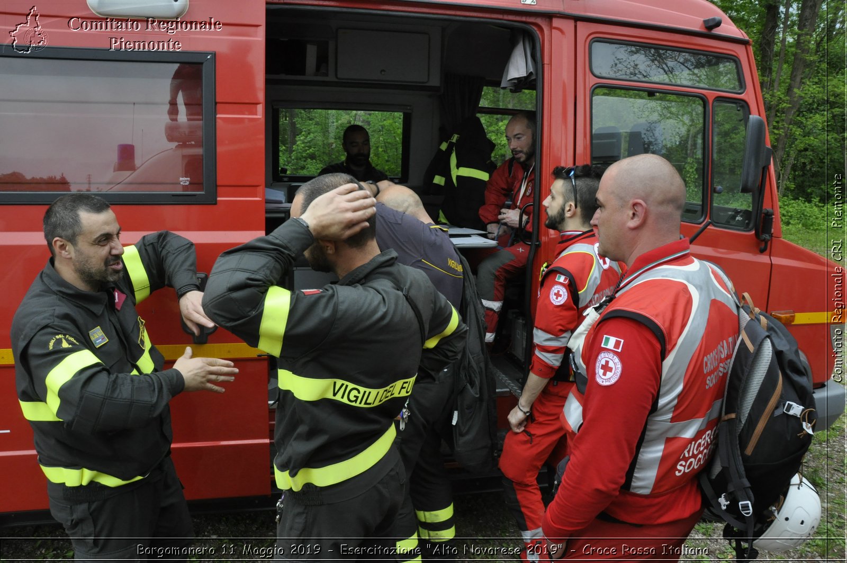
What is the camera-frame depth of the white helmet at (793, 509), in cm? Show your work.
Edge pixels: (806, 478), (761, 551)
True size across the view: about 29.4 cm
Size in the image = sqrt((806 - 761)^2 + (551 - 478)^2) = 86 px
Focal length: about 610 px
Distance from the camera = focal length * true size / size in the image = 610 * 29.4 / 86 = 208.5 cm
